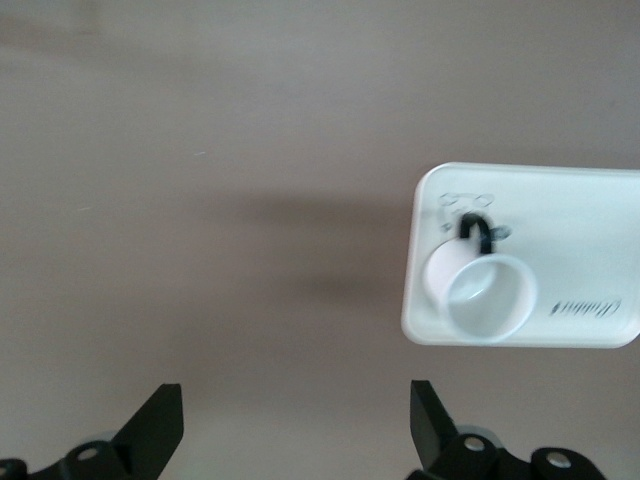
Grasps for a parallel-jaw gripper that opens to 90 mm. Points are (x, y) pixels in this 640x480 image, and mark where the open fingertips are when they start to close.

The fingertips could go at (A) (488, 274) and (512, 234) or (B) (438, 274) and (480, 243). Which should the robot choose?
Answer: A

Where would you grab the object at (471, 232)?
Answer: [[414, 284], [463, 284]]

